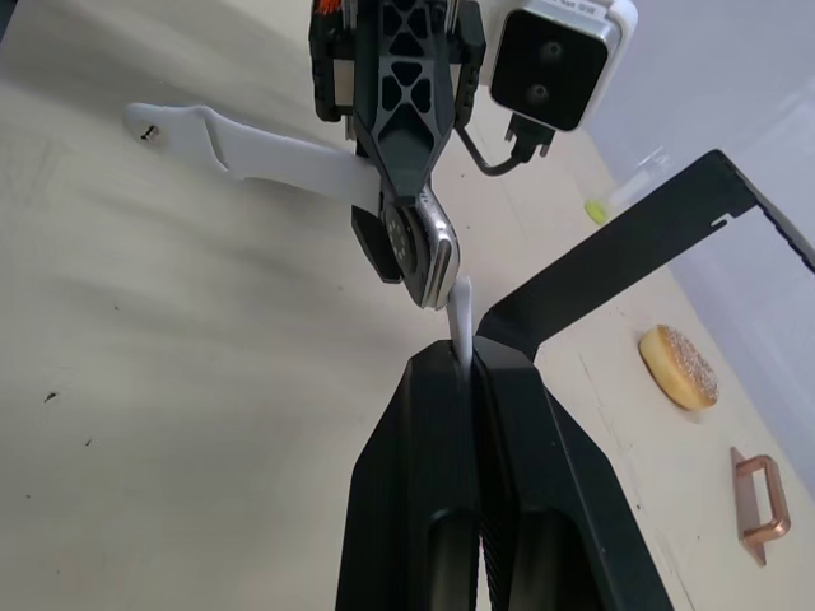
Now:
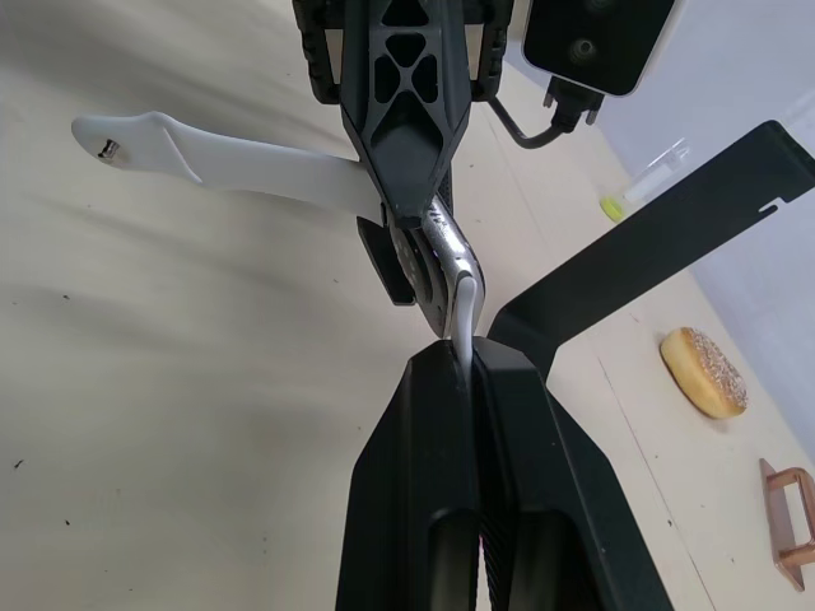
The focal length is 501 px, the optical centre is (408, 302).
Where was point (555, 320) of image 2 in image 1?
[537, 319]
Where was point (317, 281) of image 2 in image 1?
[324, 287]
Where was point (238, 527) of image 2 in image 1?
[264, 497]
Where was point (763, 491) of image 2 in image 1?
[732, 477]
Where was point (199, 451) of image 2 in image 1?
[230, 433]
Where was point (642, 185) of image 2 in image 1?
[623, 190]
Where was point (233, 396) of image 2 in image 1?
[256, 388]
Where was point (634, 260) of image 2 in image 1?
[606, 266]
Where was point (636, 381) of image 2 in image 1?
[614, 375]
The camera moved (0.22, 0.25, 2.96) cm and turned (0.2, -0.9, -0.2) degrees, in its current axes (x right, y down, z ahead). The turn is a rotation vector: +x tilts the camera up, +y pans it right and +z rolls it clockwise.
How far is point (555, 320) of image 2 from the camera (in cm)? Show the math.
Match in image 1: (537, 319)
Lens distortion: small
Corrected for the turn = (537, 319) rotated by (-0.2, 0.9, 0.2) degrees = (545, 321)
Disparity in x = 545 - 555 = -10 px
Pixels from centre = 545 - 408 = 137 px
Depth = (focal length * move right - pixels from centre * move ahead) / disparity = (501 * 0.22 - 137 * 2.96) / (-10) = (110.22 - 405.52) / (-10) = -295.3 / (-10) = 29.5 cm
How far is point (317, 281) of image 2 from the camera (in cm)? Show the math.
Match in image 1: (324, 287)
Lens distortion: small
Corrected for the turn = (324, 287) rotated by (-0.2, 0.9, 0.2) degrees = (332, 289)
Disparity in x = 332 - 317 = 15 px
Pixels from centre = 332 - 408 = -76 px
Depth = (focal length * move right - pixels from centre * move ahead) / disparity = (501 * 0.22 - (-76) * 2.96) / 15 = (110.22 - (-224.96)) / 15 = 335.18 / 15 = 22.3 cm
